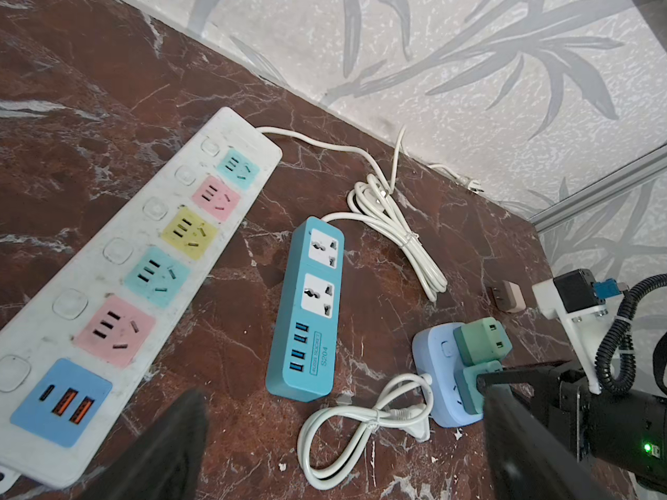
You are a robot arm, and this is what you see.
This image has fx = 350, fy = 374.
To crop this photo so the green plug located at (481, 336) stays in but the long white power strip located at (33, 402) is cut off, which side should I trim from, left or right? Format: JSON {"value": "left"}
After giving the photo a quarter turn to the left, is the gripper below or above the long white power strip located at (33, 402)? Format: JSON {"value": "above"}
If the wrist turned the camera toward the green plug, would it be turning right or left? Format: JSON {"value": "right"}
